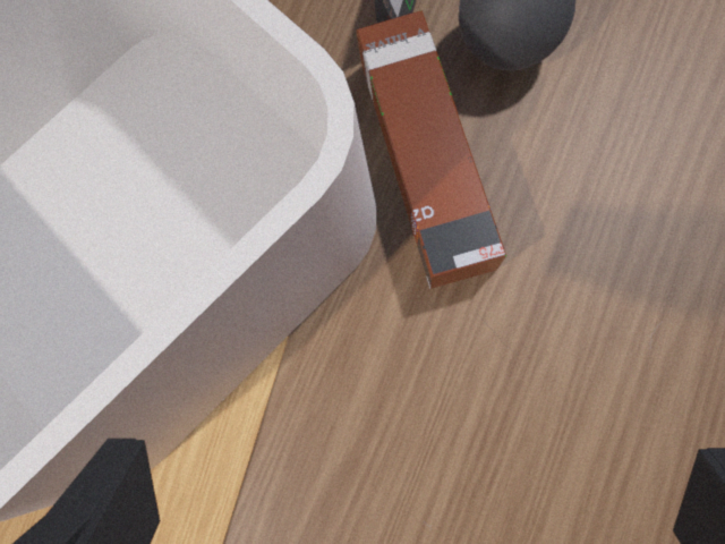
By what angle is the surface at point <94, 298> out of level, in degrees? 0
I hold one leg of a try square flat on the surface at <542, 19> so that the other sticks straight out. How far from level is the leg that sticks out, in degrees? 40
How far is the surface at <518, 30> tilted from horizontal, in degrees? 54
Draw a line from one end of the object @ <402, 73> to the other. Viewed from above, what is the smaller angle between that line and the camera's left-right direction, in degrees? 75
